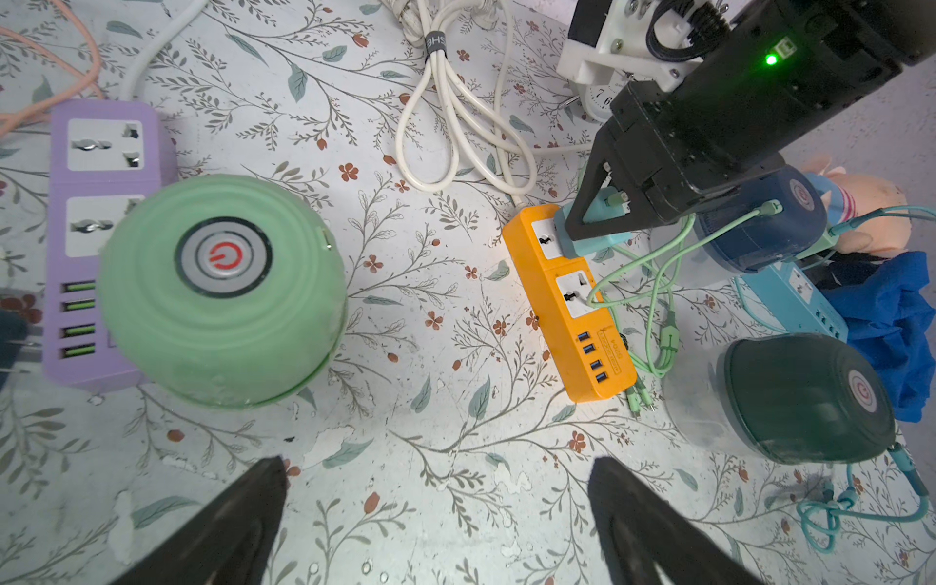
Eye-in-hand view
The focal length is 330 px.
<question>To make the orange power strip located at (572, 314) bump the mint green grinder located at (222, 289) by a sideways shove, should the shove go leftward or rightward, as the camera sees it?
(1) leftward (2) rightward</question>
<answer>1</answer>
<question>A speaker who always confuses left and right asks for 'the left one' of the dark green grinder located at (805, 400) and the purple power strip located at (102, 151) in this picture. Which do they actually want, the dark green grinder located at (805, 400) or the purple power strip located at (102, 151)?
(1) the dark green grinder (2) the purple power strip</question>
<answer>1</answer>
<question>Does the dark green grinder located at (805, 400) miss out on being the more distant of it and the mint green grinder located at (222, 289) from the lens?
(1) no (2) yes</question>
<answer>1</answer>
<question>If the gripper slid straight sideways into the navy blue grinder located at (759, 222), which side of the navy blue grinder located at (759, 222), as the camera sees it, would take the hit, left or right?
(1) left (2) right</question>
<answer>1</answer>
<question>Suppose someone insists the purple power strip located at (102, 151) is not farther from the camera than the mint green grinder located at (222, 289). Are they right or wrong?
(1) right (2) wrong</question>
<answer>2</answer>
<question>Compared with the spot now at the image centre, does the dark green grinder located at (805, 400) slip out of the picture earlier or later when the camera turns right?
(1) later (2) earlier</question>
<answer>1</answer>
